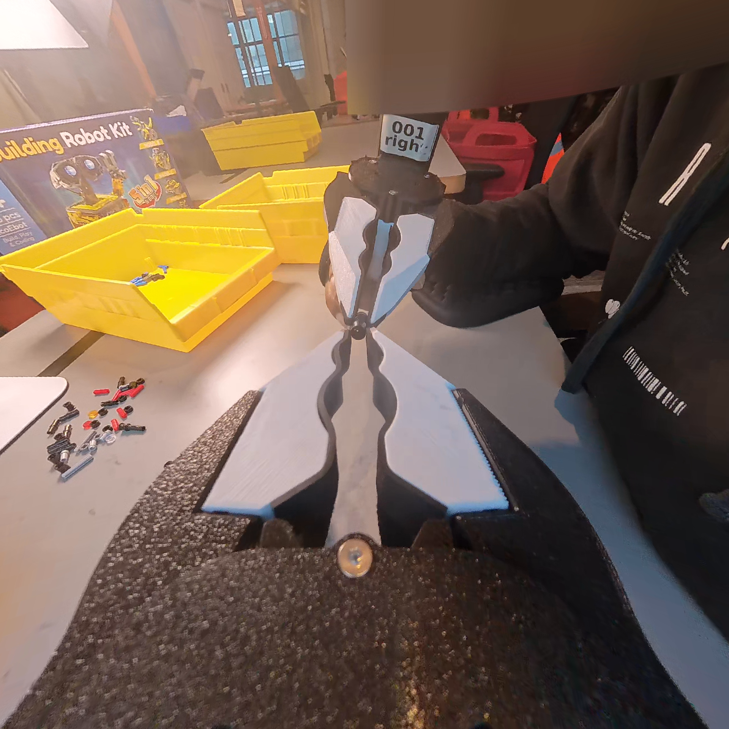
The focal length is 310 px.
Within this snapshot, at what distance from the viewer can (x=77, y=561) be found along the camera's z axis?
0.213 metres

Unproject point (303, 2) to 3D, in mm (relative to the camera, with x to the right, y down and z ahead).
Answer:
(-821, -4853, 4095)

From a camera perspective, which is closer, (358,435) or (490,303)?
(358,435)

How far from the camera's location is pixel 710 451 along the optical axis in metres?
0.151

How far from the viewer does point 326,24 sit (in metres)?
4.194

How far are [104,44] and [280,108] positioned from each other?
7.790 feet

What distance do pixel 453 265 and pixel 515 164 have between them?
75.3 cm

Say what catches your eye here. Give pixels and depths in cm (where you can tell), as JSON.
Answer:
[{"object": "grey table", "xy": [453, 347], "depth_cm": 33.2}, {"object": "yellow bin", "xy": [130, 284]}]

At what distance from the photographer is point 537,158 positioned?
88.2 centimetres

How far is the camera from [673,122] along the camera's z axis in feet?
0.624

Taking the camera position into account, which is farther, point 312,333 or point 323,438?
point 312,333

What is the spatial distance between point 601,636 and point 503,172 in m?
1.012

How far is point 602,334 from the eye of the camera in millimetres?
220

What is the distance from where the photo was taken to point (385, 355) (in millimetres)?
115

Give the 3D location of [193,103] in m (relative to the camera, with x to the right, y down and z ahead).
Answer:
(-0.413, -0.629, 0.738)

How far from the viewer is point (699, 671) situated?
0.145m

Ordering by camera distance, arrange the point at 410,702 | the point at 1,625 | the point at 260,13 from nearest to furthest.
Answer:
the point at 410,702 → the point at 1,625 → the point at 260,13

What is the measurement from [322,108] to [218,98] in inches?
42.42
